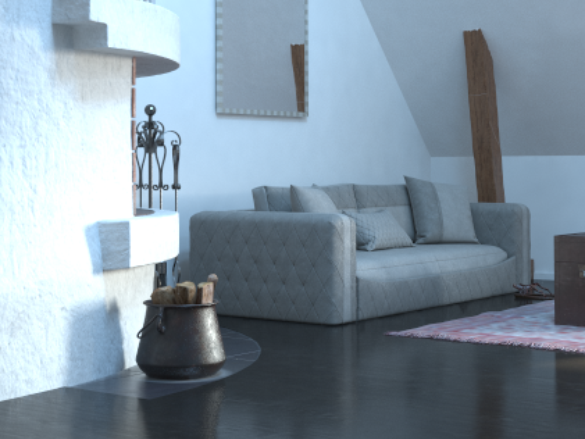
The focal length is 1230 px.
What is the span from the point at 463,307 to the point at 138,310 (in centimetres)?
273

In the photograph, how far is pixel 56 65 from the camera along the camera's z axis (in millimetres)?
5006

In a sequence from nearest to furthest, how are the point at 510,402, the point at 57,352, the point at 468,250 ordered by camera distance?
the point at 510,402 → the point at 57,352 → the point at 468,250

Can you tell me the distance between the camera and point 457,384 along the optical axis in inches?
197

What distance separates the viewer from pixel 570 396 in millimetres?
4725

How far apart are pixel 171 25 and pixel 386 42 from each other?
4023 millimetres

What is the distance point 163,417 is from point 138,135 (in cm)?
306

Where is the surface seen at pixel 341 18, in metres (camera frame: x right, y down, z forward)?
(0.36, -1.48, 9.04)

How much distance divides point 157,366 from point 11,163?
1032mm

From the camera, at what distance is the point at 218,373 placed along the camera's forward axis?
17.5 ft

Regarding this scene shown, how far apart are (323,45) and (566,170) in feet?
6.96

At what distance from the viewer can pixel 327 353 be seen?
5.83 meters

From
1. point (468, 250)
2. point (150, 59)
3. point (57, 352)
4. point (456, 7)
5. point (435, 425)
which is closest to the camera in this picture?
point (435, 425)

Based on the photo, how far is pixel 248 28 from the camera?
8.13 m

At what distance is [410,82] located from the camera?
31.5 ft

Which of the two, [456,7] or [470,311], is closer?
[470,311]

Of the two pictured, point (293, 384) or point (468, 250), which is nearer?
point (293, 384)

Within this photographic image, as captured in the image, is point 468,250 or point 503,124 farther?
point 503,124

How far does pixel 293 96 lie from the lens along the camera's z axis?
8543mm

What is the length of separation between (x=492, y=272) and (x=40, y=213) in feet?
13.4

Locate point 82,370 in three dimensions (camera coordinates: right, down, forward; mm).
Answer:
(-859, 614, 5095)

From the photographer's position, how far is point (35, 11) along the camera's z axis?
4.91 metres

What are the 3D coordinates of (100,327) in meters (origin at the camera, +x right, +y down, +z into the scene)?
(-0.81, 0.45, 5.22)
